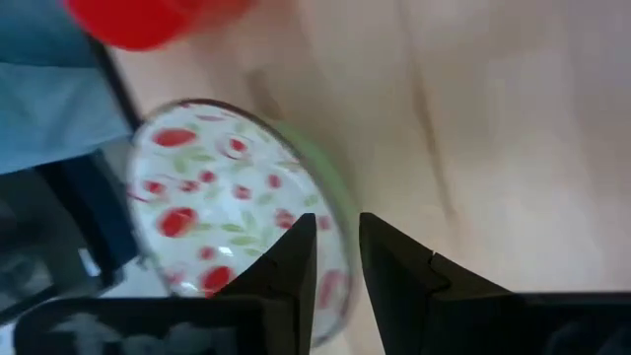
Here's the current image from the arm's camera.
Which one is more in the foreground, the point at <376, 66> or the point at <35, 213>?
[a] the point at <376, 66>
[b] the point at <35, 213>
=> [a] the point at <376, 66>
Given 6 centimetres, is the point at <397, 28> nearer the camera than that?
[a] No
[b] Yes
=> [a] No
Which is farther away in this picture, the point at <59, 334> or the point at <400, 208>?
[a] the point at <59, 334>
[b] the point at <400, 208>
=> [b] the point at <400, 208>
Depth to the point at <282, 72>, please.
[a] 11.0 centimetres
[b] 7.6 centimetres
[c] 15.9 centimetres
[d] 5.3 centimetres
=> [c] 15.9 centimetres
